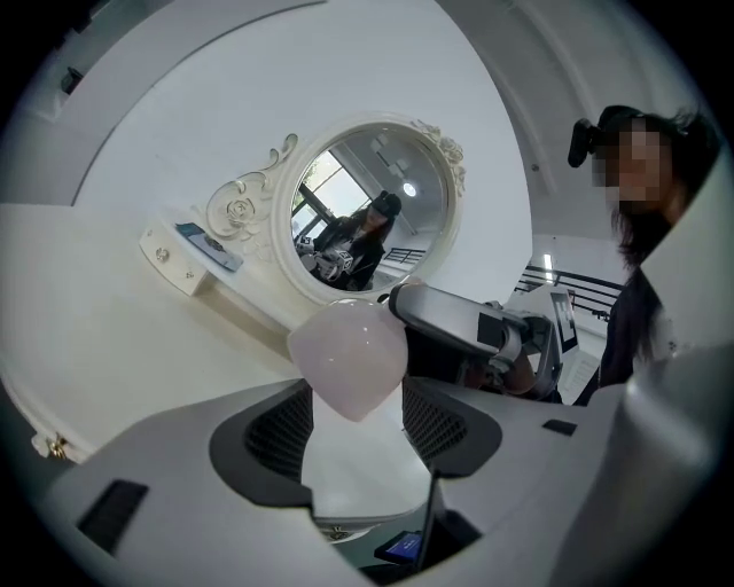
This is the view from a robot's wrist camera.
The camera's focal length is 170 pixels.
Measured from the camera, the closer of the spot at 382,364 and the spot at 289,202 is the spot at 382,364.
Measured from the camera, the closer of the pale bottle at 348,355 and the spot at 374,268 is the pale bottle at 348,355.
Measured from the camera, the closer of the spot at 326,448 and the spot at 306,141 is the spot at 326,448.
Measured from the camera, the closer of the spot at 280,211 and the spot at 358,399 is the spot at 358,399.
